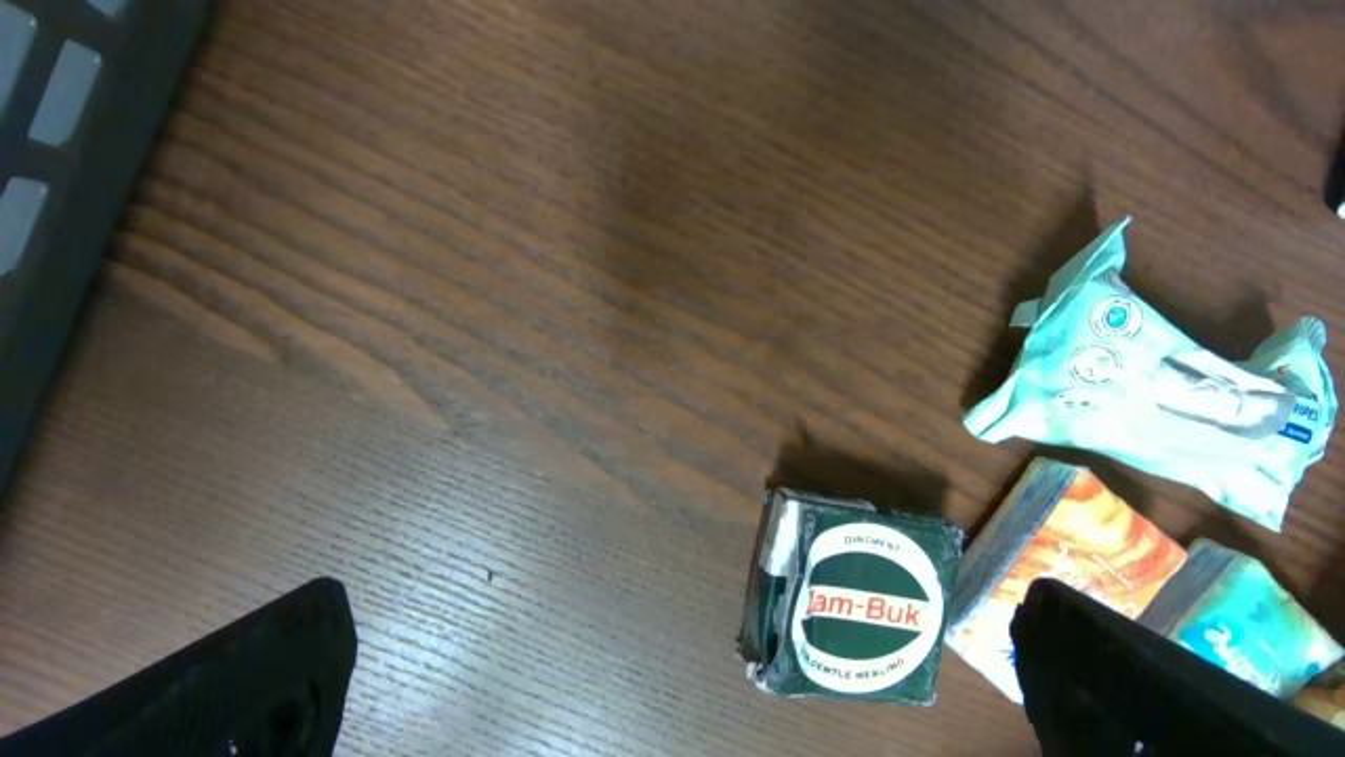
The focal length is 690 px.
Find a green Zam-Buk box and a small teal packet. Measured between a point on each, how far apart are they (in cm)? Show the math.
Green Zam-Buk box: pixel (852, 579), depth: about 21.6 cm
Small teal packet: pixel (1119, 390), depth: about 21.2 cm
Gap across the image: about 10.2 cm
Depth gap = 21.6 - 21.2 = 0.4 cm
Total distance = sqrt(gap across the image^2 + depth gap^2) = sqrt(10.2^2 + 0.4^2) = 10.2 cm
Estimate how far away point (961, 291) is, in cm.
24.5
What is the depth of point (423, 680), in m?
0.235
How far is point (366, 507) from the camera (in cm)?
23.1
